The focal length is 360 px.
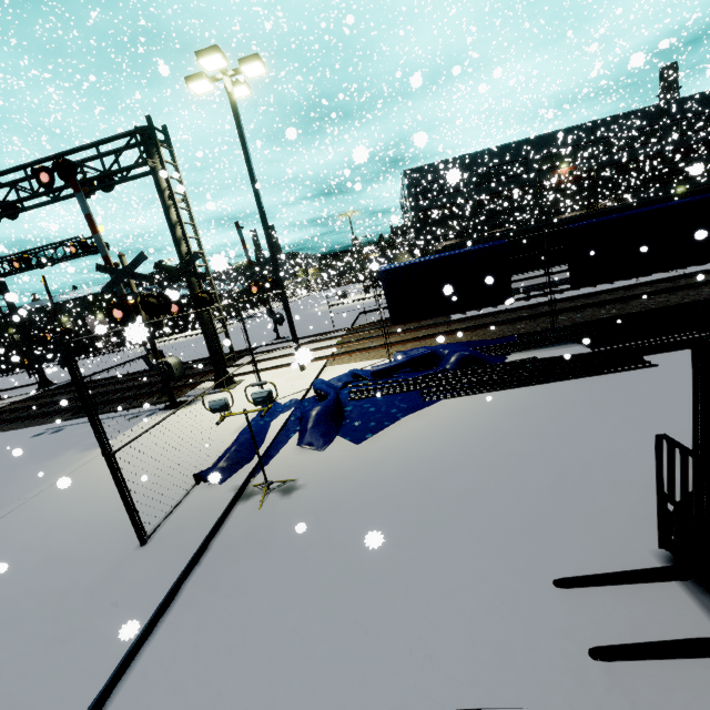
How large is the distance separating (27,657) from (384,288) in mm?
10363

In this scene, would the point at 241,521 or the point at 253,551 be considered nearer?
the point at 253,551

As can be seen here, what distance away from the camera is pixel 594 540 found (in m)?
3.69

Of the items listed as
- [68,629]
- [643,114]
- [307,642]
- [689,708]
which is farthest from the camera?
[643,114]

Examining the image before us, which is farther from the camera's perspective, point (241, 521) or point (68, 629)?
point (241, 521)

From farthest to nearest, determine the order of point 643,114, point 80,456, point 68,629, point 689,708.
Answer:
1. point 643,114
2. point 80,456
3. point 68,629
4. point 689,708

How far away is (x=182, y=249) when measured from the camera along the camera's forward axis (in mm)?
12031

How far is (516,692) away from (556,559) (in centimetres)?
135

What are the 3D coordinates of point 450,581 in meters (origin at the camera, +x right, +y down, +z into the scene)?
(0.97, 2.29, 3.59)

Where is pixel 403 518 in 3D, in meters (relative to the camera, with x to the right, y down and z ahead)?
(0.63, 2.13, 4.62)

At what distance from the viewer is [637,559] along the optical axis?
339cm

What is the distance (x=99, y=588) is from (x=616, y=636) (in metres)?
5.51

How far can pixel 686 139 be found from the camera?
44562 millimetres

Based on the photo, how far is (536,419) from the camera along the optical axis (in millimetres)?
6324

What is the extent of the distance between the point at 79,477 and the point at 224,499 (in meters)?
4.65

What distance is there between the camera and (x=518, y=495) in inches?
180

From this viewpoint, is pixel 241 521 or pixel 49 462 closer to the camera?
pixel 241 521

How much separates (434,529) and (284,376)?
938 centimetres

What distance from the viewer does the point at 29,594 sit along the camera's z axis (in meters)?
4.58

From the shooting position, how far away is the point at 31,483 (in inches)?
353

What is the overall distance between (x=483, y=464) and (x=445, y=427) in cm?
143

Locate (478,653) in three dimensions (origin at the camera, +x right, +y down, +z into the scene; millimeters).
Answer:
(1011, 2443, 2900)

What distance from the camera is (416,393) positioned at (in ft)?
28.8
